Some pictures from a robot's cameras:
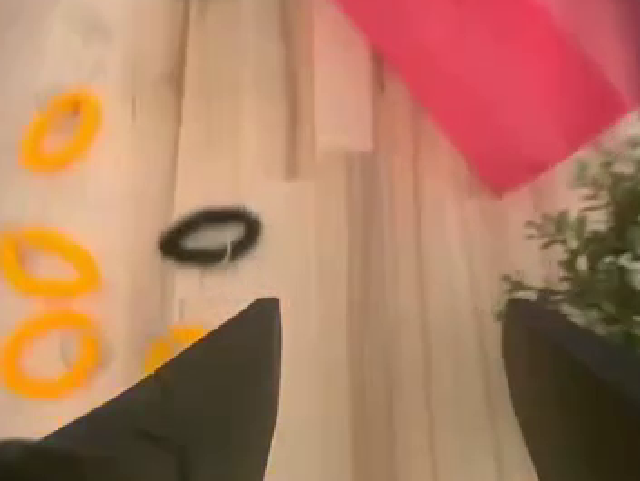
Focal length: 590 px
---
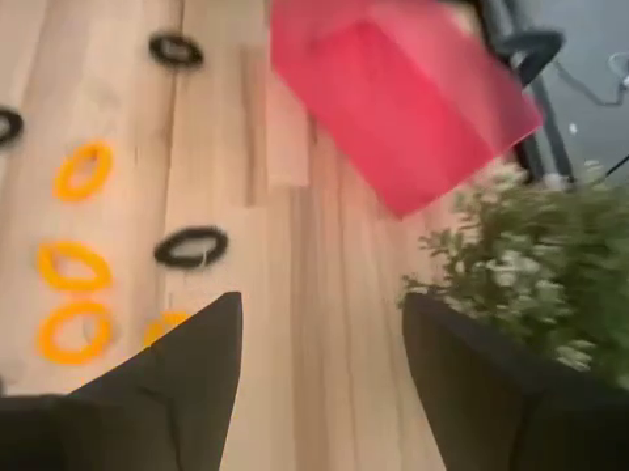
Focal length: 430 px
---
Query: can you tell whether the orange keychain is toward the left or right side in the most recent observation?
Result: left
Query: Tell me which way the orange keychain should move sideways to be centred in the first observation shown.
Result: right
